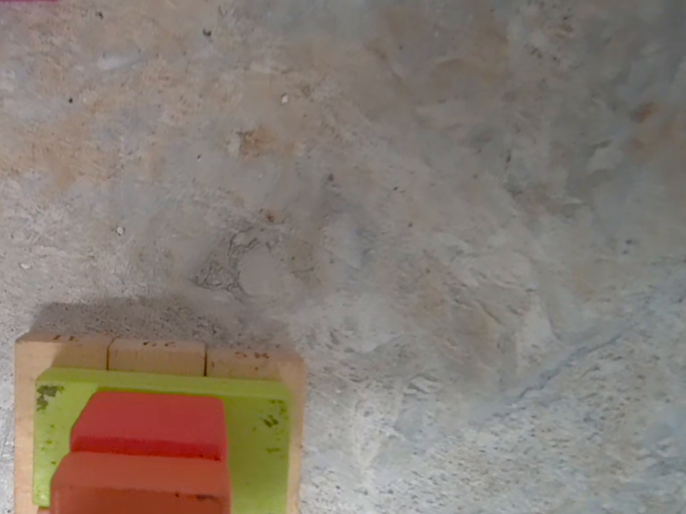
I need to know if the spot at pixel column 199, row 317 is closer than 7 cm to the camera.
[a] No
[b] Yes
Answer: [a] No
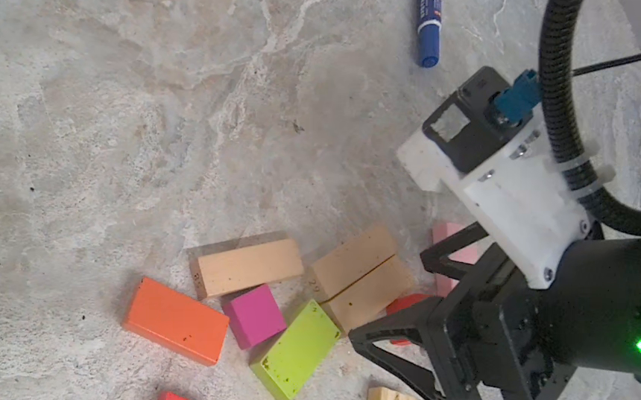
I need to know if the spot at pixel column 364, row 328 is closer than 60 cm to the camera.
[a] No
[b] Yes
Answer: [b] Yes
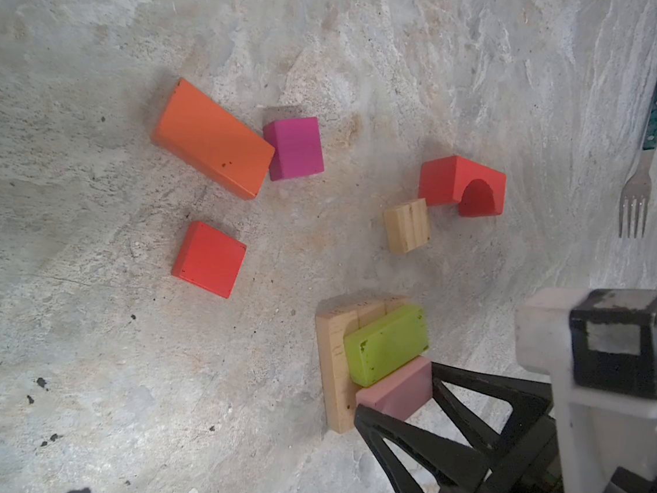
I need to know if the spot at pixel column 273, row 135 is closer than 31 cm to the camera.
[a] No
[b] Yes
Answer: [b] Yes
